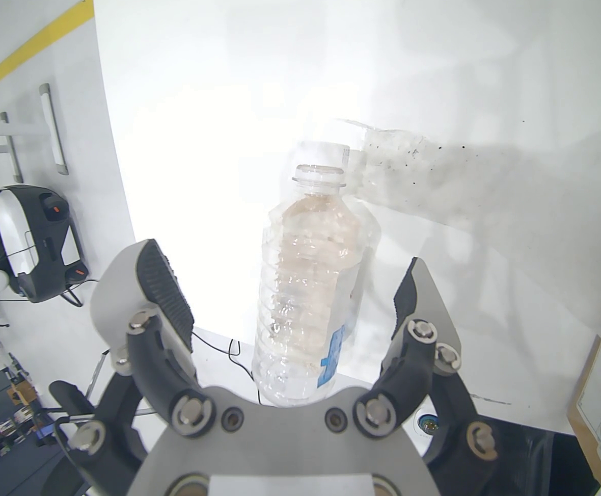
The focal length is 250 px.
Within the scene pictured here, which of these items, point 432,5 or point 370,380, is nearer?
point 432,5

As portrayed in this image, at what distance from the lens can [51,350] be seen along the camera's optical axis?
7.108 feet

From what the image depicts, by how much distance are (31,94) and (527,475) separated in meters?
2.603

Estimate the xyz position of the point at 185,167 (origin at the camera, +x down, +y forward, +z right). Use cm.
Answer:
(-7.3, 21.5, -10.5)

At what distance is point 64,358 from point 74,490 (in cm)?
157.6

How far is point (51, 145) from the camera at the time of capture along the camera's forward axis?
1202 mm

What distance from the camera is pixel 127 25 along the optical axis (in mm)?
189

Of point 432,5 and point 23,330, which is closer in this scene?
point 432,5

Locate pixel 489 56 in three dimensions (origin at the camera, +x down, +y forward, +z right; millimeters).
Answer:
(-100, 122, 99)

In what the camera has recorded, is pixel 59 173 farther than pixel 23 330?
No

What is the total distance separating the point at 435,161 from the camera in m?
0.147

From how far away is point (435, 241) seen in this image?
161 mm

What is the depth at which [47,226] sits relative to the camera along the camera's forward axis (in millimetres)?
1229

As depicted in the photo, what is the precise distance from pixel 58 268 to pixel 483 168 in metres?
1.960

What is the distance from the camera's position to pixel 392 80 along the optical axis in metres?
0.141

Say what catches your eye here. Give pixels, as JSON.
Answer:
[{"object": "clear plastic water bottle", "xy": [310, 282]}]

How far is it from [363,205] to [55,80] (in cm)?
180.4

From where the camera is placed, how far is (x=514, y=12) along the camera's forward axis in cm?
11.1
